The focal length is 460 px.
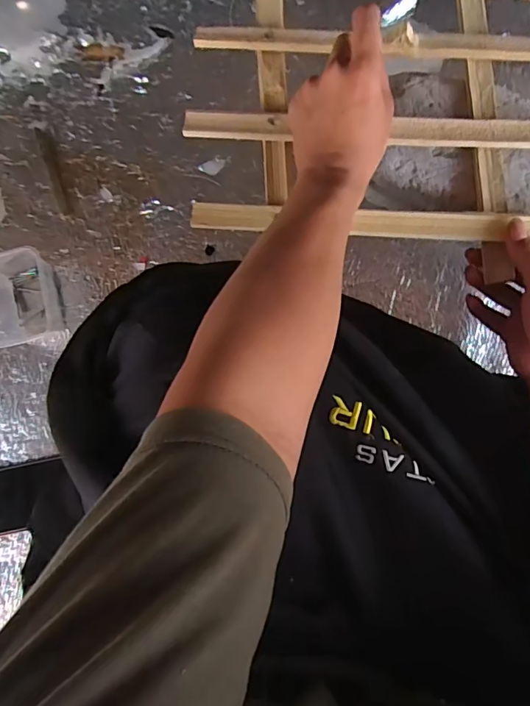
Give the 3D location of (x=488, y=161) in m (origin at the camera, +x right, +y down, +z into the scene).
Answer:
(0.193, -0.166, 0.396)

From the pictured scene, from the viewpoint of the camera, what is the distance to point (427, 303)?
1.642 feet

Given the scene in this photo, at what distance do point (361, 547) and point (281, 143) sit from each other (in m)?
0.352

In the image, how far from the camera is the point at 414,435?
34.6cm

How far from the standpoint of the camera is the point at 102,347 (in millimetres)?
358

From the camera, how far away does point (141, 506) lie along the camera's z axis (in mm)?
179

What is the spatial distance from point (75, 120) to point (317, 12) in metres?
0.318

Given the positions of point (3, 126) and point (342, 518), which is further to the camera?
point (3, 126)

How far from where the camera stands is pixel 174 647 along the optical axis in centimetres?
14.8

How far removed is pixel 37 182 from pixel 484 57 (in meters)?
0.504

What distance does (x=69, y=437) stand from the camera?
1.113 ft

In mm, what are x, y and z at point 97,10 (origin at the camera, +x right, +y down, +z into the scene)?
(-205, -419, 560)

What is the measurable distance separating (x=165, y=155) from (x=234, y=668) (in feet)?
1.740

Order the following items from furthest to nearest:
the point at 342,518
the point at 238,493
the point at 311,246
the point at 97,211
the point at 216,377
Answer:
the point at 97,211, the point at 342,518, the point at 311,246, the point at 216,377, the point at 238,493

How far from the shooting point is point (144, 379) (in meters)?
0.329

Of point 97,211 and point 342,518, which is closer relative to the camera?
point 342,518

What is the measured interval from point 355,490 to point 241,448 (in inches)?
6.44

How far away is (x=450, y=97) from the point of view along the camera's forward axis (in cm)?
41.0

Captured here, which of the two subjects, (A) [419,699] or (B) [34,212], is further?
(B) [34,212]

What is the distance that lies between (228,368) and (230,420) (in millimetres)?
30

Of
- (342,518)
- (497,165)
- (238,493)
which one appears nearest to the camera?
(238,493)

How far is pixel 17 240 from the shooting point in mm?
575

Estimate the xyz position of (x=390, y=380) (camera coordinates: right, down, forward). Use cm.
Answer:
(10.0, 2.2, 36.5)
